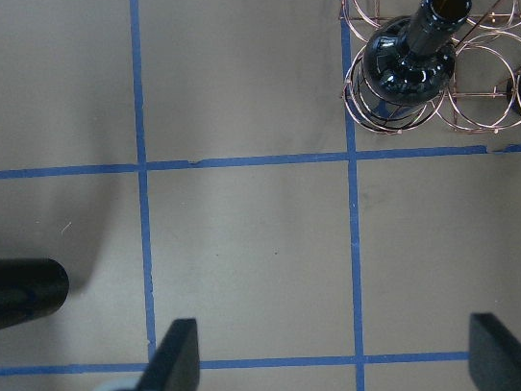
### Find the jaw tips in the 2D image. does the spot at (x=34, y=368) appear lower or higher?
In the 2D image, the spot at (x=34, y=368) appears lower than the jaw tips.

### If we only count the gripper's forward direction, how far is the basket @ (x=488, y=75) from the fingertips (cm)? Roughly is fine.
The along-axis distance from the fingertips to the basket @ (x=488, y=75) works out to 36 cm.

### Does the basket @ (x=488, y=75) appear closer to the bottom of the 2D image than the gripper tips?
No.

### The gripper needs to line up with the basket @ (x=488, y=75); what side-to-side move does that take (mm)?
To line the gripper up with the basket @ (x=488, y=75), it needs to move 204 mm to the right.

